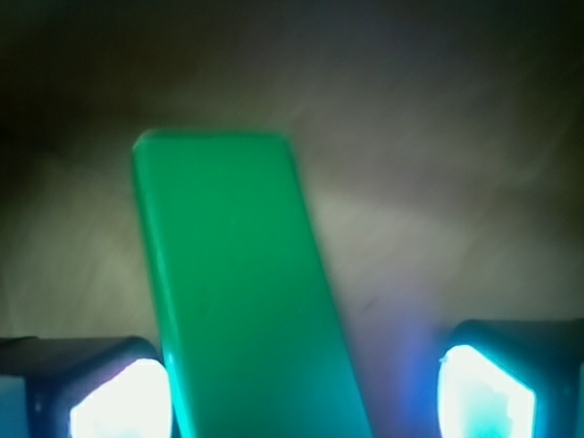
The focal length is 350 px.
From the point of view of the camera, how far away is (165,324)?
0.05m

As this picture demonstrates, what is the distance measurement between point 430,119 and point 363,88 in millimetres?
15

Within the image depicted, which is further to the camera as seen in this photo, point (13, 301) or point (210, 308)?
point (13, 301)

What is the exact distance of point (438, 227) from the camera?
69mm

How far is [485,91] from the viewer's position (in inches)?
2.74

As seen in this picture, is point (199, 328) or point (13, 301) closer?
point (199, 328)

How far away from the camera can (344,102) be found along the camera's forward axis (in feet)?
0.24

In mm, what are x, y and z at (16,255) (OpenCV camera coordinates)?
(-69, 9, 80)

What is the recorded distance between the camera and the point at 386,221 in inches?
2.74

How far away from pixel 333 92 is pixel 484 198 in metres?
0.04

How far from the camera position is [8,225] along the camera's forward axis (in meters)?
0.08

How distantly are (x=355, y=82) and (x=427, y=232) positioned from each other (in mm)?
34

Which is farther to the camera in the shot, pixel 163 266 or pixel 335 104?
pixel 335 104

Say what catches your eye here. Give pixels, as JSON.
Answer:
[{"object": "green block", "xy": [246, 304]}]

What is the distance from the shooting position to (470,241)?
6.8 cm

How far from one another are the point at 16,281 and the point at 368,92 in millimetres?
94

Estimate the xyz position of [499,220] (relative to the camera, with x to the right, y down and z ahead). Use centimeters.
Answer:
(4.1, 0.0, 6.8)

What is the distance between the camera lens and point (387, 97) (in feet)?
0.23
